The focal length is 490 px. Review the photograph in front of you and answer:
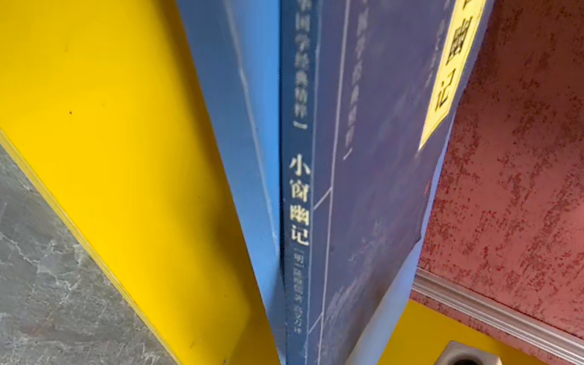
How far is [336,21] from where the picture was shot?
0.328 feet

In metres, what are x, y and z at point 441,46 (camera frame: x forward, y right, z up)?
(0.172, 0.047, 0.039)

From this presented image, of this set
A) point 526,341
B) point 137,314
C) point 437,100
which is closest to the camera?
point 437,100

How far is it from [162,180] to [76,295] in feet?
0.271

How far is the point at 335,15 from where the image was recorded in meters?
0.099

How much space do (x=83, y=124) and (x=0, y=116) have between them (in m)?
0.044

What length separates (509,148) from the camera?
2.084 feet

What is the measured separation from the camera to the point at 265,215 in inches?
5.07

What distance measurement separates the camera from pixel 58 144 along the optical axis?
22.6cm

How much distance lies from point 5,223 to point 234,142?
168 mm

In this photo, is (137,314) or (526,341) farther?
(526,341)

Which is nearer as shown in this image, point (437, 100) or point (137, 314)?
point (437, 100)

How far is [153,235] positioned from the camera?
0.313 m

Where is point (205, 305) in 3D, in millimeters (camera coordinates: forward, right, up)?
(410, -75, -100)

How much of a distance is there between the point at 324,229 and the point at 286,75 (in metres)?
0.048

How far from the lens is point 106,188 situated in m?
0.262

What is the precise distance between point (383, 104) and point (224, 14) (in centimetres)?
6.6

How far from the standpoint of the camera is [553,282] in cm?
79.1

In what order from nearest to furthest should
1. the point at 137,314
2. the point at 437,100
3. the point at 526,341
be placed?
the point at 437,100 → the point at 137,314 → the point at 526,341

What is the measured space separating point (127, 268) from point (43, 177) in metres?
0.094

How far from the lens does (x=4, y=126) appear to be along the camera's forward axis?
19.9cm

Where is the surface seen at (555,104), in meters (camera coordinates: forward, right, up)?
(0.559, 0.273, 0.070)
